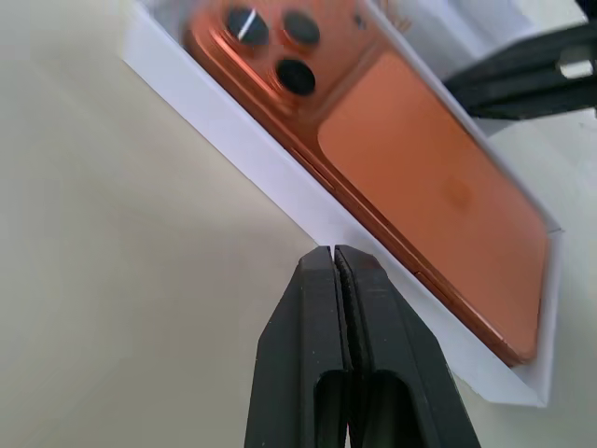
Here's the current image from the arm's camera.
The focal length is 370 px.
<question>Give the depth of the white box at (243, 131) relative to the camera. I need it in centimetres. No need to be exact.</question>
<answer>approx. 11 cm</answer>
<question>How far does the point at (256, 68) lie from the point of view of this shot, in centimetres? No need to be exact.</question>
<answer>approx. 10 cm</answer>
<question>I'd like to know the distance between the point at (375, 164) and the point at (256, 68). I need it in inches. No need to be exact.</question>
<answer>approx. 2 in</answer>
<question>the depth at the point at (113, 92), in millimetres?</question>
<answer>approx. 110 mm</answer>
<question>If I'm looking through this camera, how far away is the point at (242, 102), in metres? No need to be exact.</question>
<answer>approx. 0.10 m</answer>
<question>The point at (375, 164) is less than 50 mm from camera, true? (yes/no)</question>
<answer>no</answer>
